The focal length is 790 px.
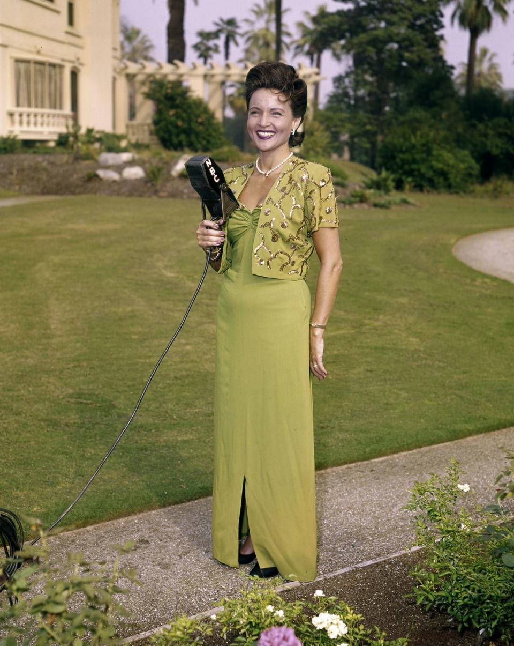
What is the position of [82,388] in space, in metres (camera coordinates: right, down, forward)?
(-1.53, 0.57, 6.90)

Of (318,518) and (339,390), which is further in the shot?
(339,390)

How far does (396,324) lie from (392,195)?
1345 cm

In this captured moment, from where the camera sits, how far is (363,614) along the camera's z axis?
328cm

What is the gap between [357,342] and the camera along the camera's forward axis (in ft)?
28.4

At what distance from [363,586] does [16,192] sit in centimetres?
1804

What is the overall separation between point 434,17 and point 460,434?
47687mm

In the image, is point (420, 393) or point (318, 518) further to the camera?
point (420, 393)

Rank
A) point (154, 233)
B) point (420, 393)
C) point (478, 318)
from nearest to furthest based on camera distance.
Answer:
point (420, 393) < point (478, 318) < point (154, 233)

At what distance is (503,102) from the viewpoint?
32375 millimetres

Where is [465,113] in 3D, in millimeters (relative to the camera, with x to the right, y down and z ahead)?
(8494, -8526, 32188)

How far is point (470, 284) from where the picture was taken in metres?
11.7

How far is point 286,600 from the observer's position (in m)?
3.45

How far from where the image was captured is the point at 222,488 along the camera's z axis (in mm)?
3750

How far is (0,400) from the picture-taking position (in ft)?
21.3

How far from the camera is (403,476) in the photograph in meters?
4.91

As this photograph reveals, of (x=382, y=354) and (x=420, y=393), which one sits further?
(x=382, y=354)

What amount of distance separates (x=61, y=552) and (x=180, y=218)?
13.0 m

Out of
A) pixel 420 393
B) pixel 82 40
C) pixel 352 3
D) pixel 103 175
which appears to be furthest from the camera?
pixel 352 3

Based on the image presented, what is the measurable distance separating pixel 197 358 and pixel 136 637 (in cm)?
488

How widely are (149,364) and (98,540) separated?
142 inches

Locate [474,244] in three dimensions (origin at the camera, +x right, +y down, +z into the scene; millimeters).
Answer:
(4161, -1505, 15109)

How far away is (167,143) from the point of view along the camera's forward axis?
28.3m
